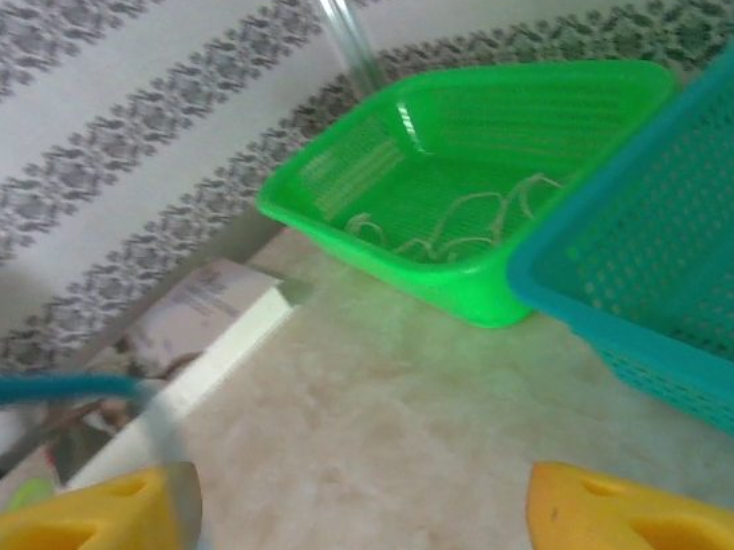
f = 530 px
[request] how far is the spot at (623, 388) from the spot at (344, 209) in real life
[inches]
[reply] I get 16.0in.
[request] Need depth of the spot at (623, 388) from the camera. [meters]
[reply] 0.327m.
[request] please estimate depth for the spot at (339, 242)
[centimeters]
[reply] That's 42.5cm.
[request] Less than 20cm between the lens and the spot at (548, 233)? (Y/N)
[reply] N
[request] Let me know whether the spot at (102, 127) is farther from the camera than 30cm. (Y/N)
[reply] Y
